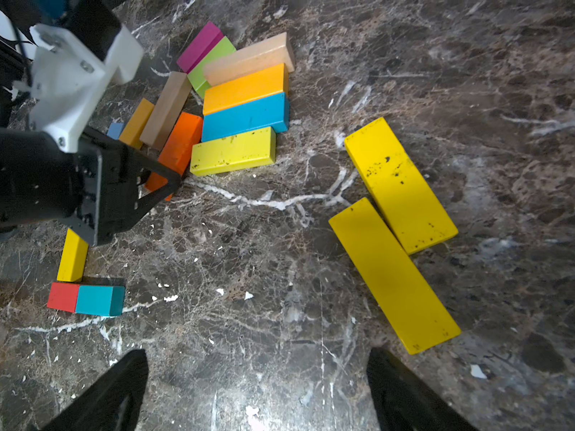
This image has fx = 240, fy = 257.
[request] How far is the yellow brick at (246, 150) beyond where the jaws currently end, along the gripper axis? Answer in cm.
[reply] 16.5
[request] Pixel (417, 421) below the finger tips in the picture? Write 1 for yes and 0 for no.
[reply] 1
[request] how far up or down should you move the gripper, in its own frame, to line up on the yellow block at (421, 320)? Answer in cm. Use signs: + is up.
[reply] -2.4
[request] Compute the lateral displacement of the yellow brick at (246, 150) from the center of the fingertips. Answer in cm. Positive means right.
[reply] -0.8
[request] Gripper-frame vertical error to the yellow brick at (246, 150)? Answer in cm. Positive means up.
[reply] 4.2
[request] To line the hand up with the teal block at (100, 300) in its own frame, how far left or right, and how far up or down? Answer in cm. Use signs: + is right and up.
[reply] -16.8, -10.1
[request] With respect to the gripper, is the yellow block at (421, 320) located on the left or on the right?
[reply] right
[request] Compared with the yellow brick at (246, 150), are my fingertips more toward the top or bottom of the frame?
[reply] bottom
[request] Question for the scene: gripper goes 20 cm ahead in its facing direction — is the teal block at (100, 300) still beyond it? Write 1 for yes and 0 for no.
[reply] 0
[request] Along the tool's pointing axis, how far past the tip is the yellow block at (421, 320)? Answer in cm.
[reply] 4.1
